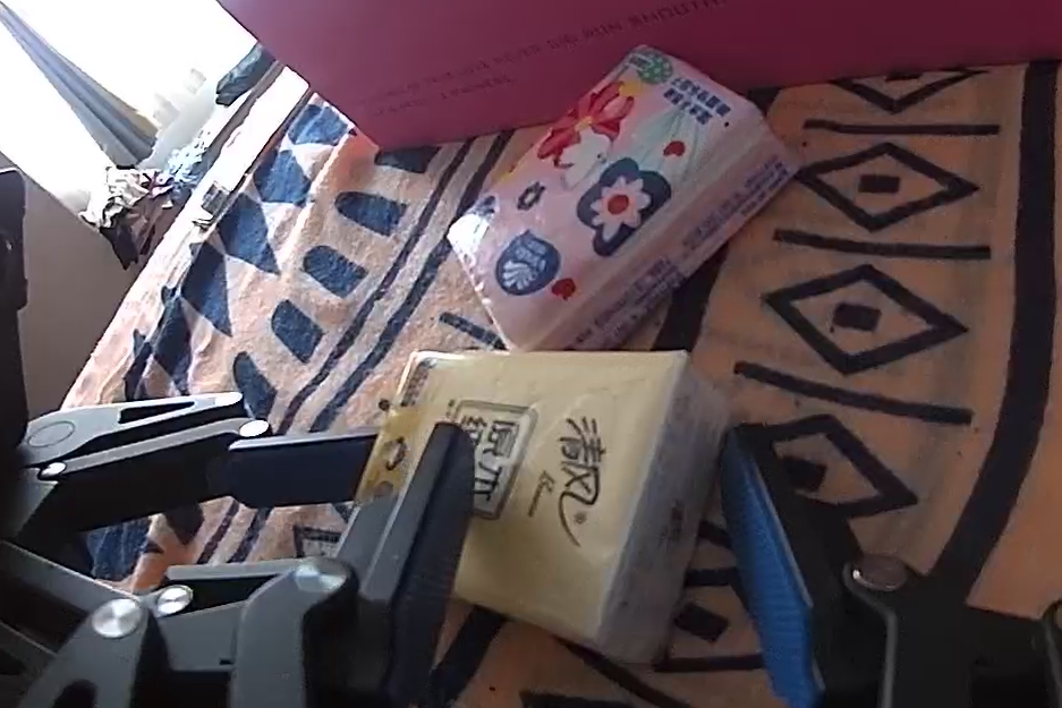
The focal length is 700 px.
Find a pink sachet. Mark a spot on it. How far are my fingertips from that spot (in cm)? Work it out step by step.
Where the fingertips would meet: at (598, 460), depth ≈ 12.9 cm
Pink sachet: at (661, 162), depth ≈ 14.3 cm
Ahead = object depth - fingertip depth = 14.3 - 12.9 = 1.4 cm
Right of the fingertips ≈ 1.3 cm
Down from the fingertips ≈ -5.8 cm
Total distance = sqrt(ahead^2 + right^2 + down^2) = sqrt(1.4^2 + 1.3^2 + (-5.8)^2) = 6.1 cm
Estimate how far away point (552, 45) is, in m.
0.193
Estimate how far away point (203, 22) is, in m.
2.143
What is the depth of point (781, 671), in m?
0.074
